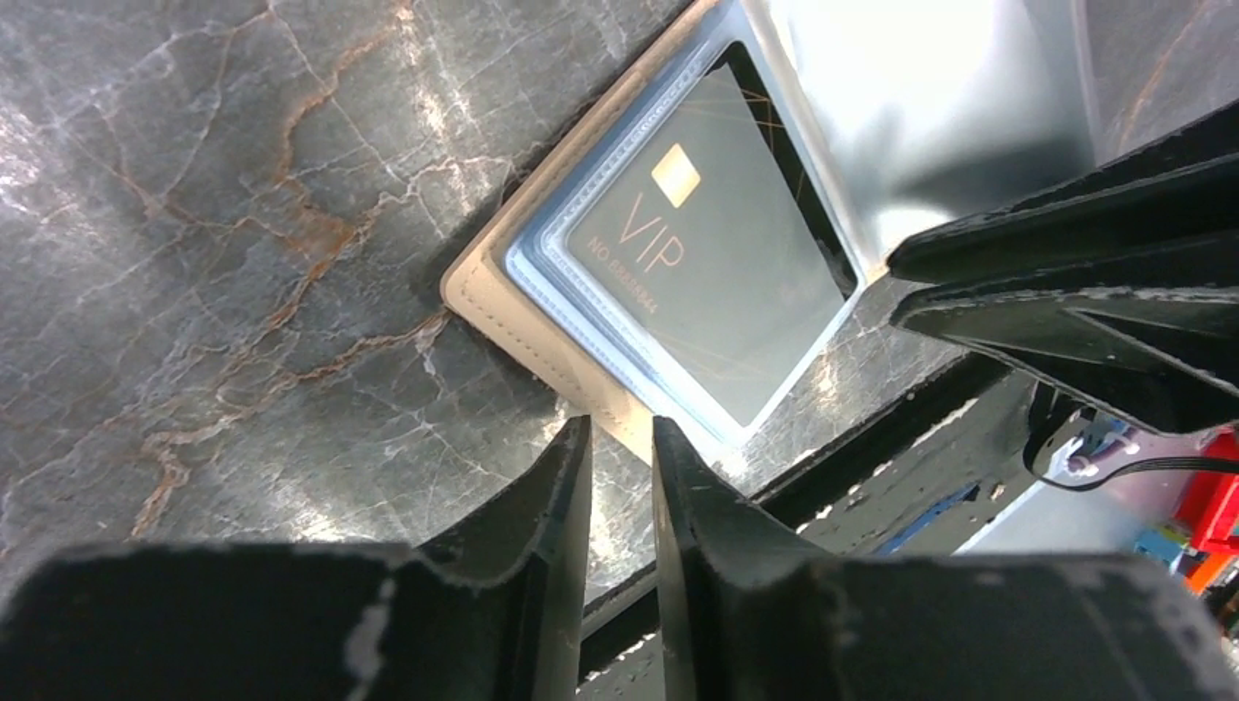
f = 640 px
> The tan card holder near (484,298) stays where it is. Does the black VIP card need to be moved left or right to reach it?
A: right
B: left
B
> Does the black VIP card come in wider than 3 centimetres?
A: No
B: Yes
B
